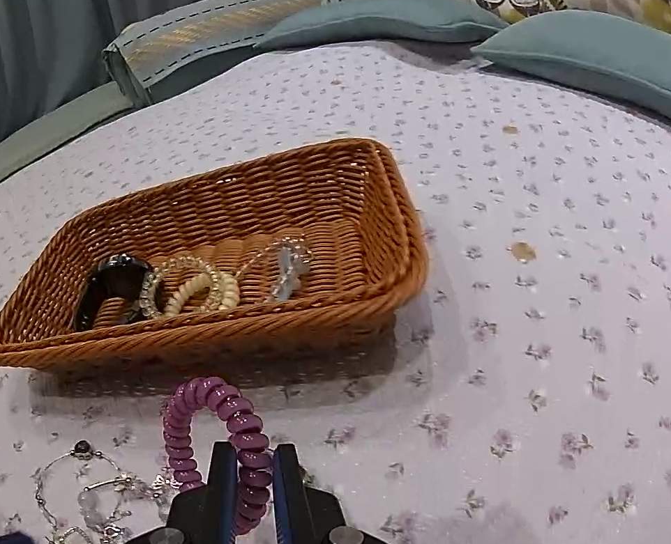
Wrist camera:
| less depth (the point at [134, 179] vs the point at [123, 59]) | the point at [134, 179] |
| the point at [335, 38] depth (from camera) | 0.865 meters |
| the point at [357, 392] depth from viewpoint | 0.220 meters |
| farther of the point at [459, 116] and the point at [135, 429] | the point at [459, 116] |
